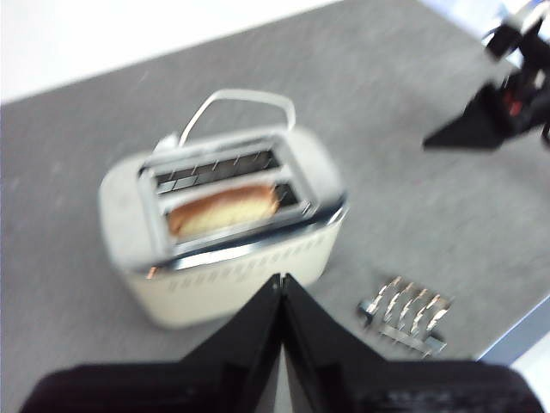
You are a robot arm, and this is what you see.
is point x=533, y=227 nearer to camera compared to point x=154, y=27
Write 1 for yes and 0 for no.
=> 1
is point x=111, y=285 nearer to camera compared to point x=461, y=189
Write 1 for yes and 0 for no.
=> 1
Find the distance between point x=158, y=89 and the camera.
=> 75.3 cm
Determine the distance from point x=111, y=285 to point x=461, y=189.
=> 57.2 cm
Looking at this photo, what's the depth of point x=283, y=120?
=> 73.0 cm
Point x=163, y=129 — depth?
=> 69.5 cm
